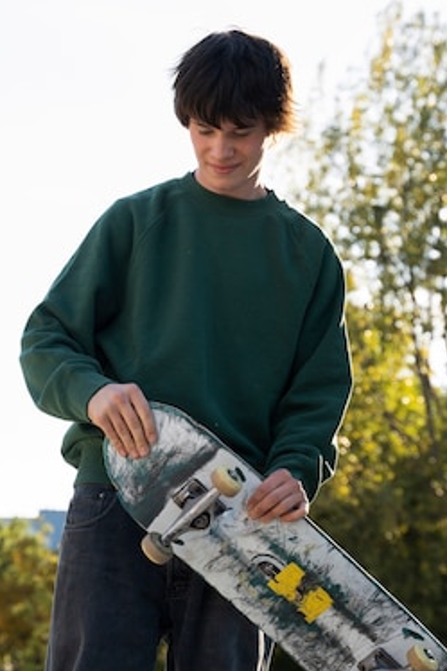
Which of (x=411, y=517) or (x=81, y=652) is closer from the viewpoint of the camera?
(x=81, y=652)

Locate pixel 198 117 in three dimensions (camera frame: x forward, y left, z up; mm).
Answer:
(3371, 58, 507)

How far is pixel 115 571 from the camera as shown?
3191 millimetres

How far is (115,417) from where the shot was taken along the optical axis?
312cm

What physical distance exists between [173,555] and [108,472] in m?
0.23

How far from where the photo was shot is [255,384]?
3417 mm

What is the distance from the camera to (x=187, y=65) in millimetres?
3405

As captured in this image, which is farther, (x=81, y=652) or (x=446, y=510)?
(x=446, y=510)

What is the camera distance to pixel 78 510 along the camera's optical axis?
330 cm

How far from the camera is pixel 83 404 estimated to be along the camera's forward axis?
319cm

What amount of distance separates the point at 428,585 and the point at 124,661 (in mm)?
27263

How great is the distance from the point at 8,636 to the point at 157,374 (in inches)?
2084

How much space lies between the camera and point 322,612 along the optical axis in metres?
3.24

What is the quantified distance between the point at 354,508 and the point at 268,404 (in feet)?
84.5

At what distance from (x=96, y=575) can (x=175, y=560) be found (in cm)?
19

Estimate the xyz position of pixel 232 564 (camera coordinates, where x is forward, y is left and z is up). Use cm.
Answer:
(316, -2, -50)

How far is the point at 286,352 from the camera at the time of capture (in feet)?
11.4

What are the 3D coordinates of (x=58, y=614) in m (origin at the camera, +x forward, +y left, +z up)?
(3.24, 0.37, -0.62)

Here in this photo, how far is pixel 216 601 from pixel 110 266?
843 millimetres

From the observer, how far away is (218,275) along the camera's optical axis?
3.46 m
